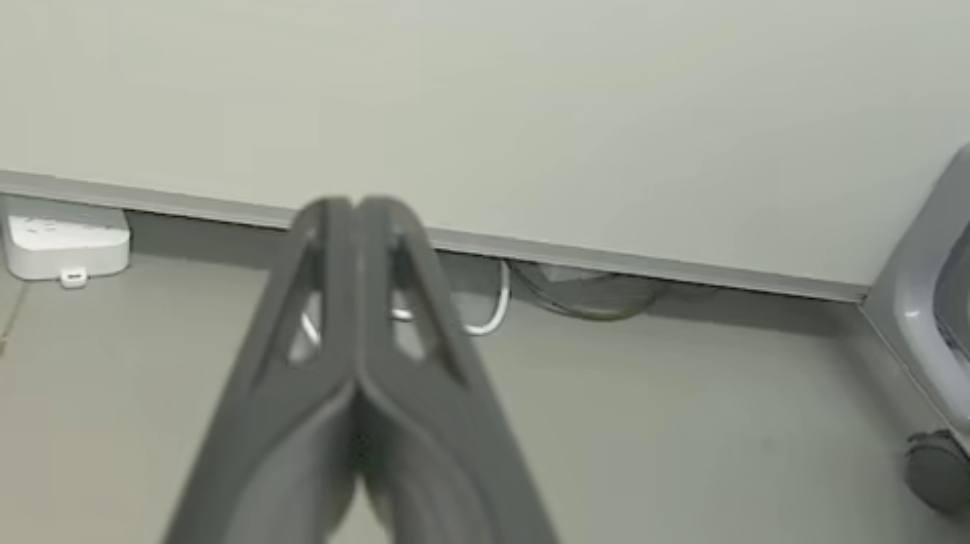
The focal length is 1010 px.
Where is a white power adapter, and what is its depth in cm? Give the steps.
Position in the image: (60, 237)
Edges: (5, 237), (128, 253)
Apparent span = sqrt((128 - 5)^2 + (253 - 237)^2) = 124 px
Real span: about 9.3 cm
Depth = focal length * real span / apparent span = 1010 * 9.3 / 124 = 75.8 cm
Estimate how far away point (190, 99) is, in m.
0.736
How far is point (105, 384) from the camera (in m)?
0.716
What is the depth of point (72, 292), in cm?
78.7
